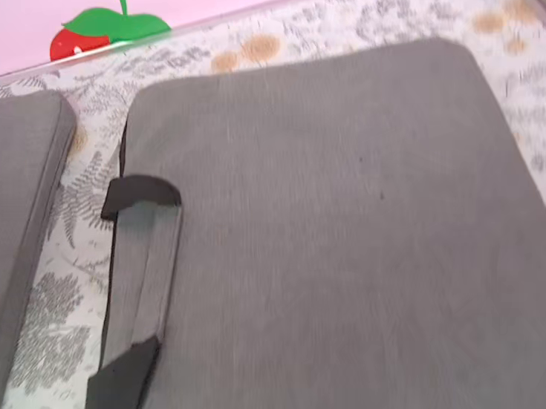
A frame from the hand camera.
### How distant is the spot at pixel (270, 241) from the bag at (359, 287)? (Unit: millimetres) Format: JSON
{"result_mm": 69}

### How distant is the spot at pixel (476, 349) from the spot at pixel (45, 377)? (Unit: millimetres) Format: JSON
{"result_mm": 295}

### How distant is the spot at pixel (250, 329) from the spot at pixel (413, 113)? (Unit: millimetres) Format: JSON
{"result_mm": 204}

### How distant is the spot at pixel (478, 192) from the spot at pixel (212, 332)? (Unit: millimetres) Format: JSON
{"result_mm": 203}

### Depth reading at the bag at (359, 287)? (Unit: millimetres) Format: JSON
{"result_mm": 327}

